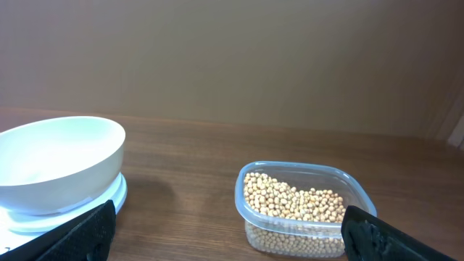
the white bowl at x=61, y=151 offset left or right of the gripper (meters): left by 0.262
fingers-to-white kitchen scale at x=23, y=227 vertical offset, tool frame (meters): down by 0.136
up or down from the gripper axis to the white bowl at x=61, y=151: down
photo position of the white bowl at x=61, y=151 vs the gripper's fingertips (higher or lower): higher
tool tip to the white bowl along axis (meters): 0.242
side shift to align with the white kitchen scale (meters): left by 0.231
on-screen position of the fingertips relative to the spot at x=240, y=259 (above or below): above
